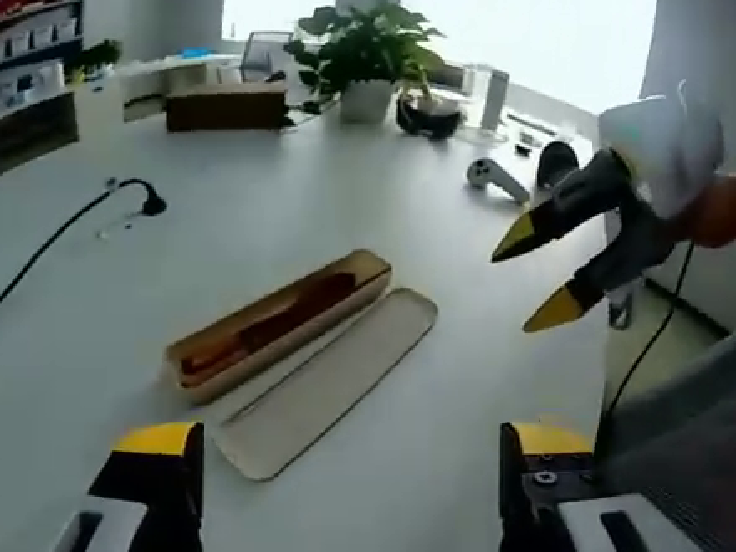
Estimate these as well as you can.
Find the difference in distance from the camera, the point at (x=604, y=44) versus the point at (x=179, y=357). ~48.9 inches
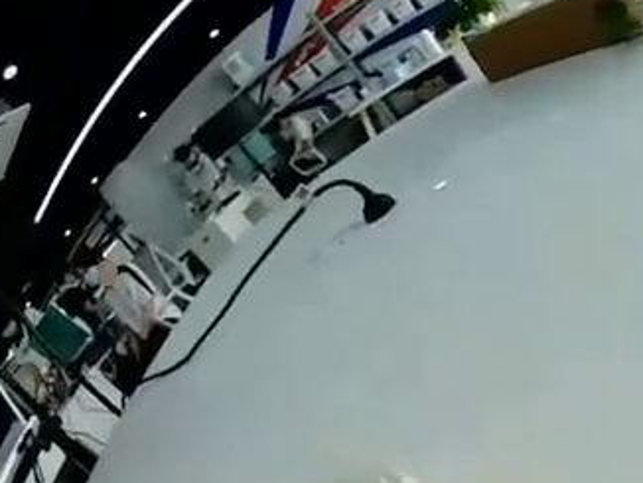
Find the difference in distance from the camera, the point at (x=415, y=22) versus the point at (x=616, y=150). ~185.1 inches
